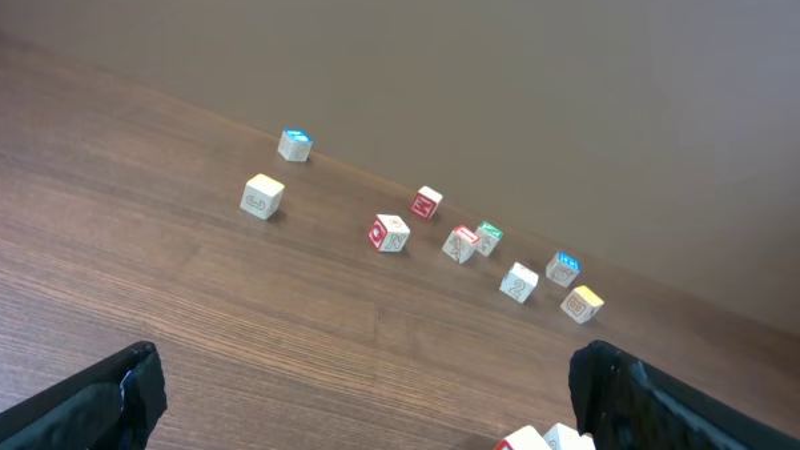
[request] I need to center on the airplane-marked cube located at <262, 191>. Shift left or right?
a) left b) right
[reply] a) left
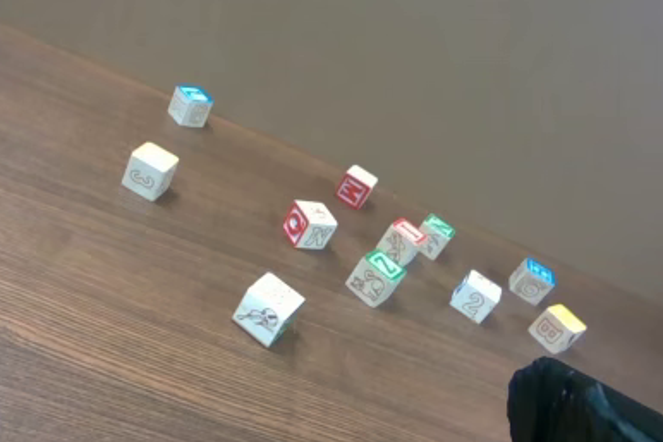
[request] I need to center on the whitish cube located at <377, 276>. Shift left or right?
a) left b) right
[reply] b) right
